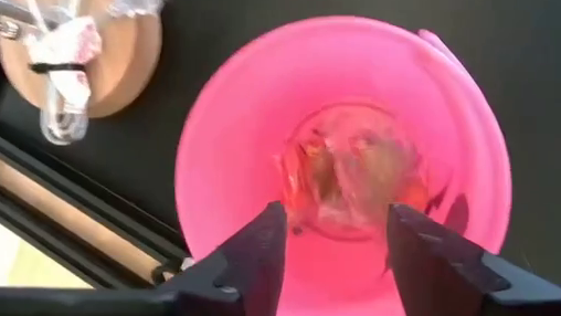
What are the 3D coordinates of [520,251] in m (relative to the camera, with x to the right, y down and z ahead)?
(0.167, 0.065, 0.241)

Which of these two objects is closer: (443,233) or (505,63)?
(443,233)

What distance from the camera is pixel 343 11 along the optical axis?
0.267m

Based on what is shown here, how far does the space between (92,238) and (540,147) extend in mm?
364

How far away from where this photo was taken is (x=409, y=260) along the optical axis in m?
0.082

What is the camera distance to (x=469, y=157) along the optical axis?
0.165m

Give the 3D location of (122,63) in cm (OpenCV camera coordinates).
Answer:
(-12.2, -7.3, 28.0)

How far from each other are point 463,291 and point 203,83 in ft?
0.889

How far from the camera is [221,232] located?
19.1 cm

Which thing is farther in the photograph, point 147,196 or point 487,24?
point 147,196

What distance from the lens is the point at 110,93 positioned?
0.288 metres

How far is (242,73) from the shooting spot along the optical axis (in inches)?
6.70

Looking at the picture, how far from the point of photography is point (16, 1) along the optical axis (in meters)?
0.294

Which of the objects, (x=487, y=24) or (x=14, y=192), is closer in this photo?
(x=487, y=24)

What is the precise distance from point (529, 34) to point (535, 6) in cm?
1.9

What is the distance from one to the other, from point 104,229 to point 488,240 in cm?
29.9

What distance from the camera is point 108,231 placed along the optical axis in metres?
0.317

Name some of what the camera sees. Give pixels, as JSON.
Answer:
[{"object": "pink bowl", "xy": [345, 178]}]
